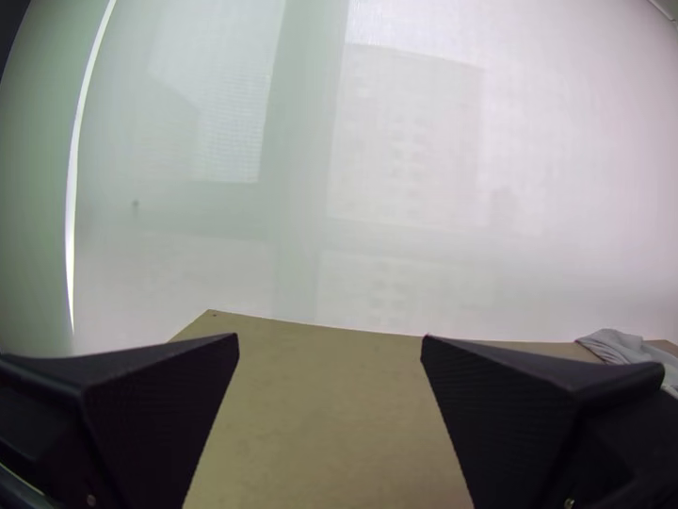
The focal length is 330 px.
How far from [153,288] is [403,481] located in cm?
58.5

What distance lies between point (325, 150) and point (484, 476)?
1.827 ft

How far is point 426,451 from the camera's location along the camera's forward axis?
0.263m

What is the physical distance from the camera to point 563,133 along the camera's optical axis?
54.6 centimetres

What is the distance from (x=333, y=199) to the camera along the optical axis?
57.0 cm

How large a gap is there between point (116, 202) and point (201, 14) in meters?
0.454

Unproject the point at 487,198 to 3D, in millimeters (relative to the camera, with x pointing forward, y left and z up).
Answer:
(568, -282, 107)

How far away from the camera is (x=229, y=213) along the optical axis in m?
0.574

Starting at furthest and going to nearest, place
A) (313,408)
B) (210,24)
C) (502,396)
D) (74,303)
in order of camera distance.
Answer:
(74,303) > (210,24) > (313,408) > (502,396)

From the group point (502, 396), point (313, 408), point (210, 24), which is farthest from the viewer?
point (210, 24)

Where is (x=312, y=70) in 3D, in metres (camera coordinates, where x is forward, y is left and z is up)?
(0.541, 0.049, 0.346)

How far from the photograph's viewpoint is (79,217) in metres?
0.580

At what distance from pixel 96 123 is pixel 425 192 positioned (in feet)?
2.426

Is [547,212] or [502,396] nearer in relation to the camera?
[502,396]

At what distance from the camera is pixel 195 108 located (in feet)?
1.806

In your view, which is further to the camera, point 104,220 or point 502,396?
point 104,220

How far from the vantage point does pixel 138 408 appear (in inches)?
1.96

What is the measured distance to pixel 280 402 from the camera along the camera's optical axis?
0.326 m

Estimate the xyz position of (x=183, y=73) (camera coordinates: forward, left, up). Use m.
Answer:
(0.540, 0.318, 0.374)

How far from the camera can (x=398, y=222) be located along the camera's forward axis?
57.5 cm

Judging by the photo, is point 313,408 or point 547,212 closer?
point 313,408

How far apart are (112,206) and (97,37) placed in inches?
19.32

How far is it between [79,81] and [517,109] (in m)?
1.032
